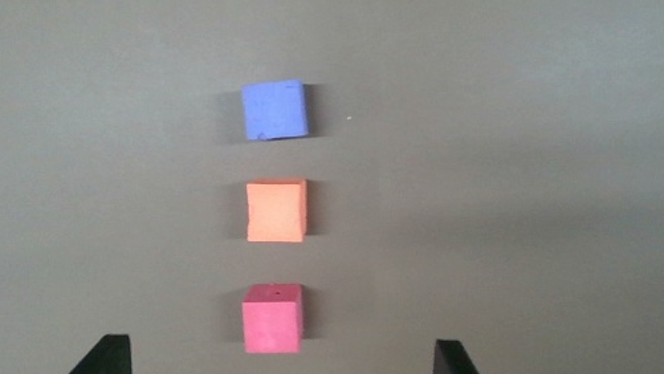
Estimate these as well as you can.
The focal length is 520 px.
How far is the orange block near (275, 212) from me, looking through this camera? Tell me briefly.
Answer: 55.0 cm from the camera.
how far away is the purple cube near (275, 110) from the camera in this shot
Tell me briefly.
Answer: Close to 53.9 cm.
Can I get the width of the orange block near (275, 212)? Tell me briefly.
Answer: 6.3 cm wide.
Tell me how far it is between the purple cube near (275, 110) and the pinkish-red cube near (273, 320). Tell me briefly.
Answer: Close to 22.9 cm.
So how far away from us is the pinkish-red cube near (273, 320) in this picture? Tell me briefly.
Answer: Its depth is about 56.6 cm.
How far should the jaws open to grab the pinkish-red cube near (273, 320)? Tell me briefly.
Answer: It's about 6.6 cm across.
